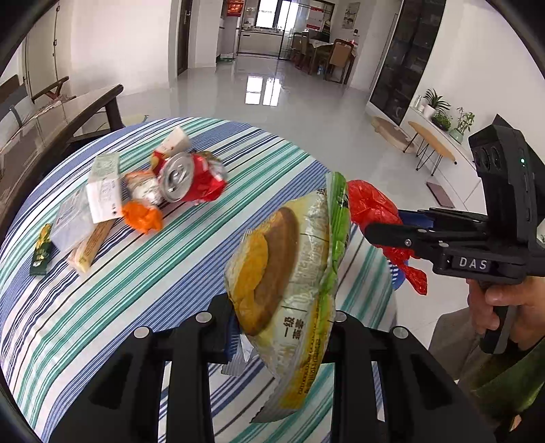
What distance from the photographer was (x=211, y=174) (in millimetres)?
203

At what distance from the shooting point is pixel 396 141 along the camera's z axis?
5.308 ft

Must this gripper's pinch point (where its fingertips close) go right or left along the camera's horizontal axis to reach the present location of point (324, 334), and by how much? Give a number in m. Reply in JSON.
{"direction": "right", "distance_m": 0.018}

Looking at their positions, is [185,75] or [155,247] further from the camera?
[185,75]

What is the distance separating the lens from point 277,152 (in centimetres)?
34.3

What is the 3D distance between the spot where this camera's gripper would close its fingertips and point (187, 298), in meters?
0.097

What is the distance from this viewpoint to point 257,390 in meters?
0.137

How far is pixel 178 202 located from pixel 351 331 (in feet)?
0.790

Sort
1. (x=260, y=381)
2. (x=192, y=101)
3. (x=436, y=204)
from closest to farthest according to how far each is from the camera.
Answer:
(x=260, y=381), (x=436, y=204), (x=192, y=101)

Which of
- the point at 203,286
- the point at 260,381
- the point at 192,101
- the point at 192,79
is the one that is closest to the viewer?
the point at 260,381

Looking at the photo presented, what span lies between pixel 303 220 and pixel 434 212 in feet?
0.585

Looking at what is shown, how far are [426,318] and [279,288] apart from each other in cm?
98.7

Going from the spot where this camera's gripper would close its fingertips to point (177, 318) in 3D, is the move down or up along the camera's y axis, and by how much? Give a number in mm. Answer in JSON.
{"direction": "down", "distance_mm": 47}

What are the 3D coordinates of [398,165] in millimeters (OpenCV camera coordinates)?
(1029, -512, 1431)

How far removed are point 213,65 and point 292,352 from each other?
3.892 meters

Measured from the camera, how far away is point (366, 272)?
0.226m

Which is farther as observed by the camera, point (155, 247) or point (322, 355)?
point (155, 247)

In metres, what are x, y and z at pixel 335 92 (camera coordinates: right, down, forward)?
(0.957, -2.053, 2.560)

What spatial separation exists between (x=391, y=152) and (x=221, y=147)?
1779 mm

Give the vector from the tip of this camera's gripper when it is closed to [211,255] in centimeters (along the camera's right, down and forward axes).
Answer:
(-6.3, -0.7, 7.7)

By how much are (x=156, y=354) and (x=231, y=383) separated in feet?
0.368

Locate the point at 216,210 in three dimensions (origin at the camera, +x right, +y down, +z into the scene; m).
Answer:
(-0.068, -0.022, 0.246)

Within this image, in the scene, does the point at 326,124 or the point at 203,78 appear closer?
the point at 326,124

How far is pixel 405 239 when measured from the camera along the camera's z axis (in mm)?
128

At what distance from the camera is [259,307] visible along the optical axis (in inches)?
3.00

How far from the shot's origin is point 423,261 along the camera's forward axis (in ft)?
2.838

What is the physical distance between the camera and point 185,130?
13.97 inches
